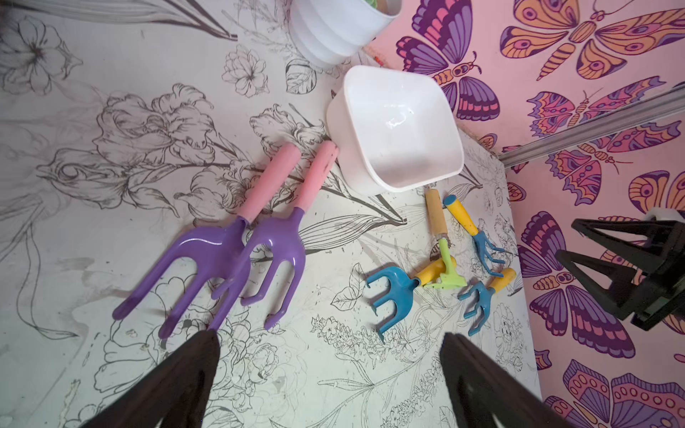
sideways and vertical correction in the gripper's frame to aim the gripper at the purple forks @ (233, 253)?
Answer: Left: 9.3 centimetres; down: 4.9 centimetres.
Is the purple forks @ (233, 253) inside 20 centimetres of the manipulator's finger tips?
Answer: Yes.
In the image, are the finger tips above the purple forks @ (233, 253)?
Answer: No.
